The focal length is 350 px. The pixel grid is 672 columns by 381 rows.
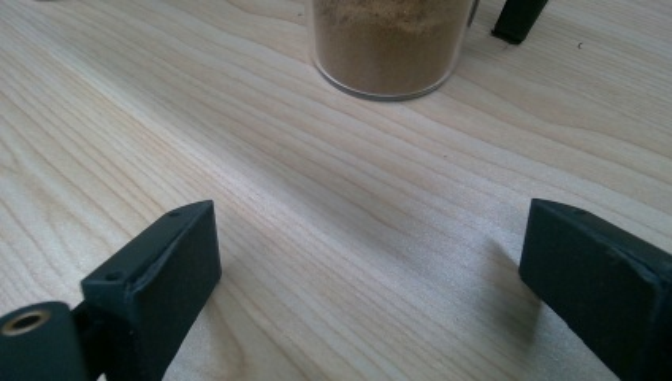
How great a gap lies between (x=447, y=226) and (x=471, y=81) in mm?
74

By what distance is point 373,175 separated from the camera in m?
0.130

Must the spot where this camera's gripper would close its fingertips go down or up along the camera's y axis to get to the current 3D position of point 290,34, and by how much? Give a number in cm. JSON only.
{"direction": "up", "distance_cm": 8.5}

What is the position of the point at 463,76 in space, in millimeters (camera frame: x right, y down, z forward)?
(58, -52, 156)

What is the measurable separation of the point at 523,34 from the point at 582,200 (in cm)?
9.4

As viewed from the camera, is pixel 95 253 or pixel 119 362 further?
pixel 95 253

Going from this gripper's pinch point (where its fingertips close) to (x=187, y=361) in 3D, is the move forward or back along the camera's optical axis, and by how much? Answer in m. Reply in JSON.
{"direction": "back", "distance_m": 0.026}

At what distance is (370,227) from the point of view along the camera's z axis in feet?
0.391

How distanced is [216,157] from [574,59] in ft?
0.555

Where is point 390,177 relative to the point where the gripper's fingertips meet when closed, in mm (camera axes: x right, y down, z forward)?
(12, -12, 17)

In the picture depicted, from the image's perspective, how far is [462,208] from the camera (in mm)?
123

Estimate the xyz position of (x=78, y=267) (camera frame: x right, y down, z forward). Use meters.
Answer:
(-0.077, 0.023, 0.103)

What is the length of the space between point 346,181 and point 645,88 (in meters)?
0.142

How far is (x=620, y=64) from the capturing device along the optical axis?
0.524 ft

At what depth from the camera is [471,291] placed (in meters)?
0.109

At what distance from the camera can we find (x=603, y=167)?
13.5 cm

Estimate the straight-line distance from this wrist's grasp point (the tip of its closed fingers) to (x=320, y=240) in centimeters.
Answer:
1.8

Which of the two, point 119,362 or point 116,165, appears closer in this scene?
point 119,362

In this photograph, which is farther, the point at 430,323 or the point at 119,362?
the point at 430,323

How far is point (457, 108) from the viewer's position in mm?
147

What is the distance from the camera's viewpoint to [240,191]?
4.99 inches

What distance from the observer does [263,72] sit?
158mm

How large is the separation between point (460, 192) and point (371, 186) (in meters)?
0.032

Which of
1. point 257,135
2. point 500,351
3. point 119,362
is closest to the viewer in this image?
point 119,362

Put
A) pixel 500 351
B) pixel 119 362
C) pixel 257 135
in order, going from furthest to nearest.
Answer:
1. pixel 257 135
2. pixel 500 351
3. pixel 119 362

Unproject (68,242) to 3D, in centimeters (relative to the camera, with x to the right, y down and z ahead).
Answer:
(-9.1, 1.8, 11.7)

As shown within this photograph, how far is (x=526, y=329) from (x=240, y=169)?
0.109m
